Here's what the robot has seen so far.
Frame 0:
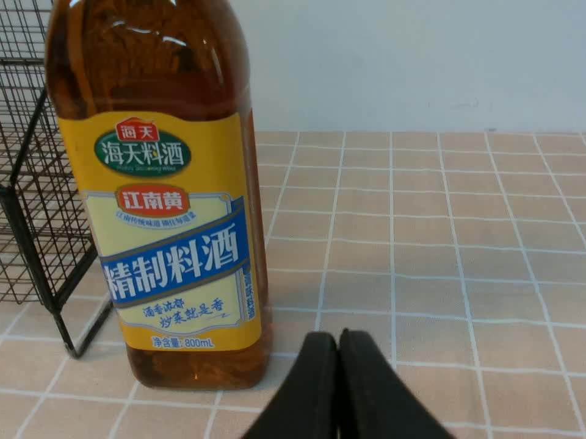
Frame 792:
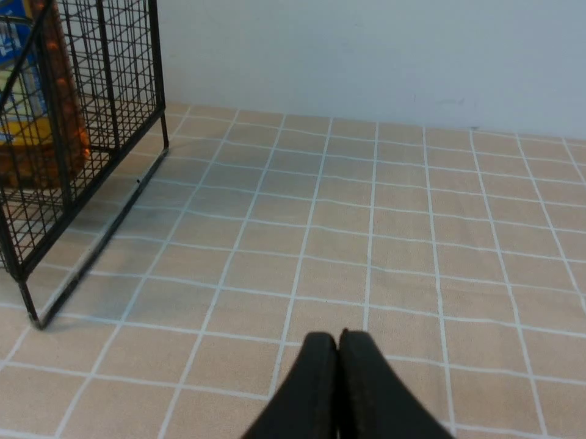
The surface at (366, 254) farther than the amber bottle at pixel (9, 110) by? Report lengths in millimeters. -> 102
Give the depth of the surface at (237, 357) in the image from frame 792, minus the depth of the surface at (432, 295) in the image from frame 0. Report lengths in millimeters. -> -50
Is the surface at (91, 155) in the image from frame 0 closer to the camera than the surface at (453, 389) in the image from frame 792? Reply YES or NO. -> YES
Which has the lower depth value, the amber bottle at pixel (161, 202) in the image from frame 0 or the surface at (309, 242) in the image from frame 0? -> amber bottle at pixel (161, 202) in the image from frame 0
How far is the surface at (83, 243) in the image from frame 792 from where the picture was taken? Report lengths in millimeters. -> 395
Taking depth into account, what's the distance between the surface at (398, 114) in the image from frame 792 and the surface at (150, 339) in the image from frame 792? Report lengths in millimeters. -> 360
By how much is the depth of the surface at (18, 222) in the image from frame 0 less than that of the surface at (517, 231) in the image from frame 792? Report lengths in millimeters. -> 147
